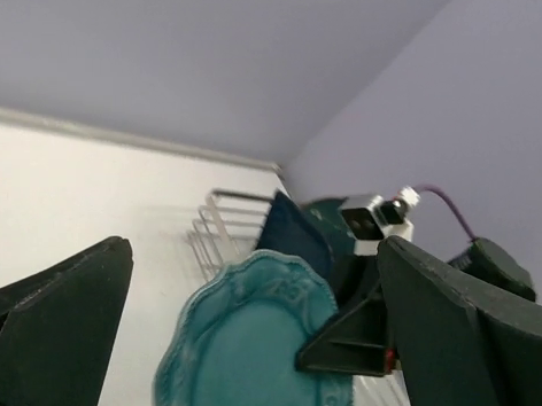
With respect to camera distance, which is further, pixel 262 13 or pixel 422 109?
pixel 422 109

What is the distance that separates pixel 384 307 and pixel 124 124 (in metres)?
0.587

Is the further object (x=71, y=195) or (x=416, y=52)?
(x=416, y=52)

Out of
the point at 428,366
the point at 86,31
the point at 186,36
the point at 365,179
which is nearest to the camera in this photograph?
the point at 428,366

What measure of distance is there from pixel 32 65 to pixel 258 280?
510mm

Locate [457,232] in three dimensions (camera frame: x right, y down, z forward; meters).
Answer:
(0.361, 0.056, 0.866)

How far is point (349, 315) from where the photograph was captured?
0.357 metres

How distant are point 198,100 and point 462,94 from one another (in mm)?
511

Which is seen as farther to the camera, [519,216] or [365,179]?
[365,179]

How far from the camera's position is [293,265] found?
12.58 inches

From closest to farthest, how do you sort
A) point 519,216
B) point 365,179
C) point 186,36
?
1. point 186,36
2. point 519,216
3. point 365,179

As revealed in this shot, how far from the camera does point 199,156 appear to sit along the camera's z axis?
91.7 cm

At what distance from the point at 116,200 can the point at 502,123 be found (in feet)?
2.267

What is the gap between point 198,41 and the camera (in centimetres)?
71.0

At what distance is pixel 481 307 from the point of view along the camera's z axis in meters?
0.084

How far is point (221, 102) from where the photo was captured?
0.853 metres

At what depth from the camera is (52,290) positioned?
0.322ft

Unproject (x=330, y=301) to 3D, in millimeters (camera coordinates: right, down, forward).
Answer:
(46, 77, 354)

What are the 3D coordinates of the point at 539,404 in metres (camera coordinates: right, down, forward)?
(0.037, 0.028, 0.062)

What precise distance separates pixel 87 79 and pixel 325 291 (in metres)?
0.521

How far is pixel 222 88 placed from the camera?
2.697 feet

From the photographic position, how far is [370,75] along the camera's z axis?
997 millimetres

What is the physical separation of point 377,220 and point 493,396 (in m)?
0.335
